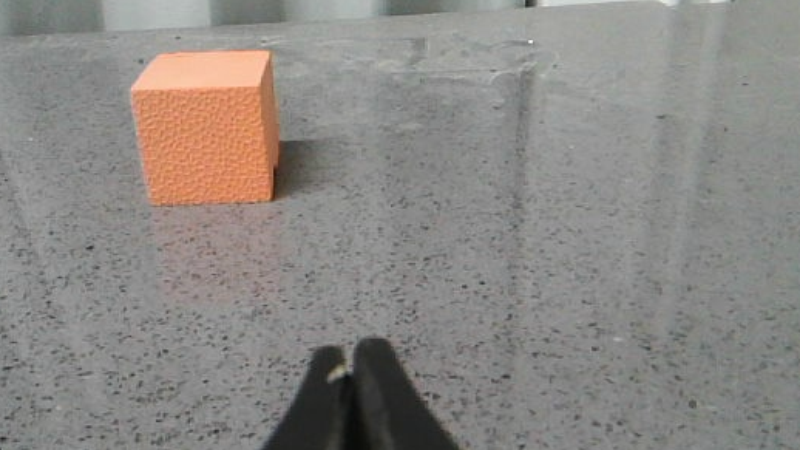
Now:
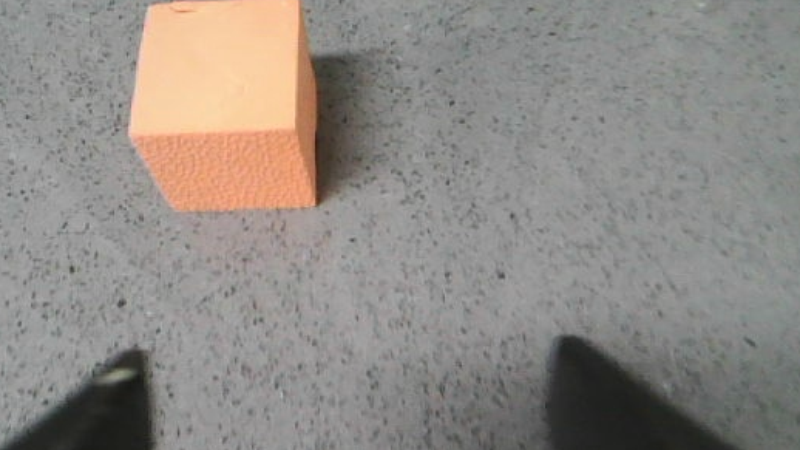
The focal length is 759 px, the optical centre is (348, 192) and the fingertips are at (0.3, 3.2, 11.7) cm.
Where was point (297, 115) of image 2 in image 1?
[261, 85]
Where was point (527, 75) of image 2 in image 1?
[447, 146]
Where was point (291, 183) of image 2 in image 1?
[251, 162]
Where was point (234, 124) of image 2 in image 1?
[212, 84]
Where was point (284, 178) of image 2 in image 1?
[247, 155]
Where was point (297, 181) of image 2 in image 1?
[257, 160]
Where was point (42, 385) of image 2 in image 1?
[4, 288]
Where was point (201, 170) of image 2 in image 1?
[180, 140]
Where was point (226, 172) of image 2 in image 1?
[200, 144]
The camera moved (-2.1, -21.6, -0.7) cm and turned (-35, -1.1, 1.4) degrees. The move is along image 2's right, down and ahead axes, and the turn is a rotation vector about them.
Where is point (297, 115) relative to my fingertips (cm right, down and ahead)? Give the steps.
In image 1: (261, 85)
Lens distortion: small
Corrected for the turn = (261, 85) rotated by (35, 1.1, -1.4) degrees = (238, -512)
Parallax in y = -512 − 115 = -627 px
Pixels from centre = -512 − 192 = -704 px
Depth = (focal length × move down − pixels from centre × move ahead) ÷ parallax = (759 × (-21.6) − (-704) × (-0.7)) ÷ (-627) = (-16394.4 − 492.8) ÷ (-627) = -16887.2 ÷ (-627) = 26.9 cm
Right of the camera = (x − centre x) × depth ÷ focal length = (297 − 348) × 26.9 ÷ 759 = -1.8 cm
Down from the camera = (y − centre y) × depth ÷ focal length = (115 − 192) × 26.9 ÷ 759 = -2.7 cm
Offset = (right, down, depth) − fingertips = (-1.8, -2.7, 26.9) − (0.3, 3.2, 11.7) = (-2.1, -5.9, 15.2) cm
Between the fingers? no
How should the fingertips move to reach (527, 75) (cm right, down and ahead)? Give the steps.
In image 1: (447, 146)
Lens distortion: small
Corrected for the turn = (447, 146) rotated by (35, 1.1, -1.4) degrees = (484, -416)
Parallax in y = -416 − 75 = -491 px
Pixels from centre = -416 − 192 = -608 px
Depth = (focal length × move down − pixels from centre × move ahead) ÷ parallax = (759 × (-21.6) − (-608) × (-0.7)) ÷ (-491) = (-16394.4 − 425.6) ÷ (-491) = -16820 ÷ (-491) = 34.3 cm
Right of the camera = (x − centre x) × depth ÷ focal length = (527 − 348) × 34.3 ÷ 759 = 8.1 cm
Down from the camera = (y − centre y) × depth ÷ focal length = (75 − 192) × 34.3 ÷ 759 = -5.3 cm
Offset = (right, down, depth) − fingertips = (8.1, -5.3, 34.3) − (0.3, 3.2, 11.7) = (7.8, -8.5, 22.6) cm
Between the fingers? no
